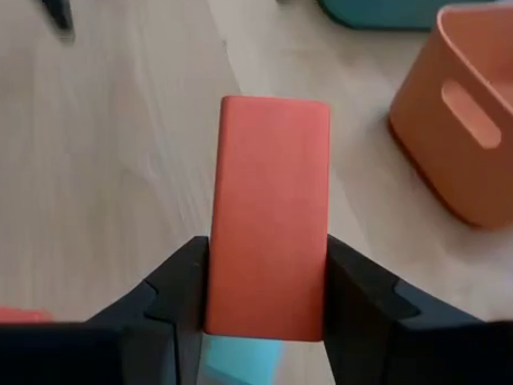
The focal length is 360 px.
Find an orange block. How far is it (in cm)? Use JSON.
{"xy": [268, 235], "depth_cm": 8.9}
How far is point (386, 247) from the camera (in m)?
0.223
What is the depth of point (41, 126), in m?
0.215
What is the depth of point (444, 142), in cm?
23.3
